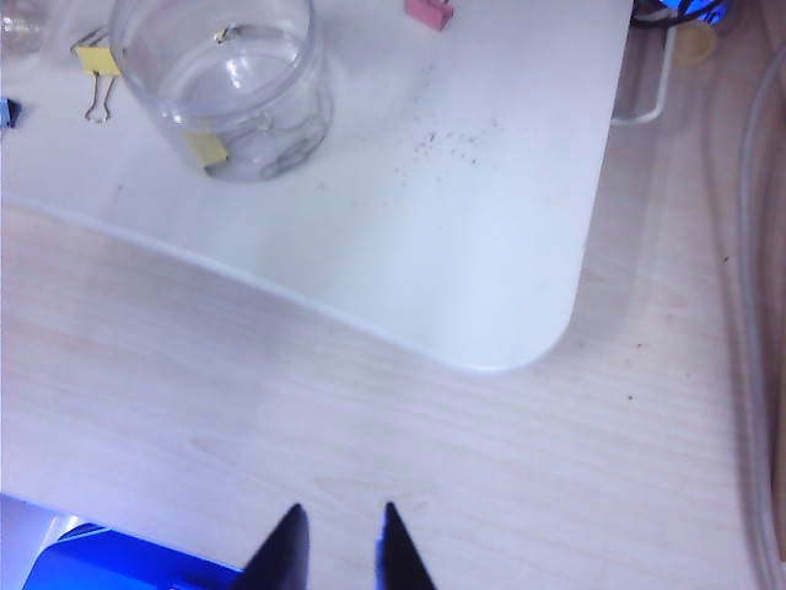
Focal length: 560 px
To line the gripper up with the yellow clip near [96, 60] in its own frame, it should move 17.5 centimetres to the left and 2.6 centimetres up.
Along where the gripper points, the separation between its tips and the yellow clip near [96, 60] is 28.6 centimetres.
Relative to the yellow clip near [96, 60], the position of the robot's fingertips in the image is lower.
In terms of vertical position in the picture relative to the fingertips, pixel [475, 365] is further up.
